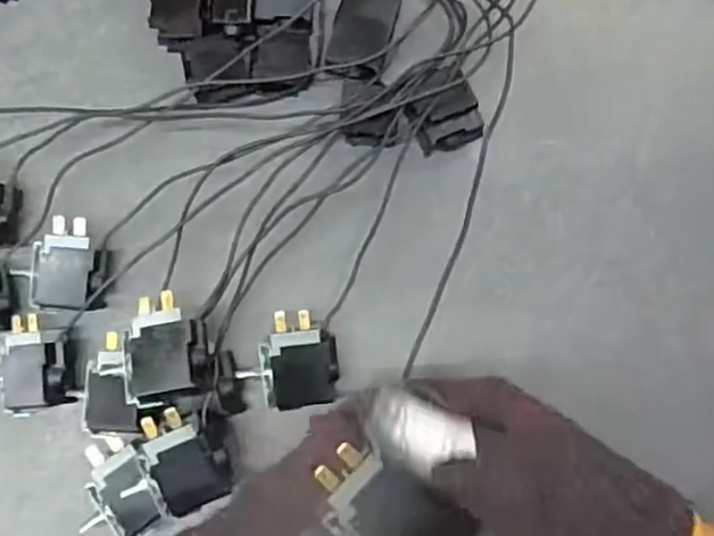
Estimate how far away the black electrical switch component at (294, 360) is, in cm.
44.4
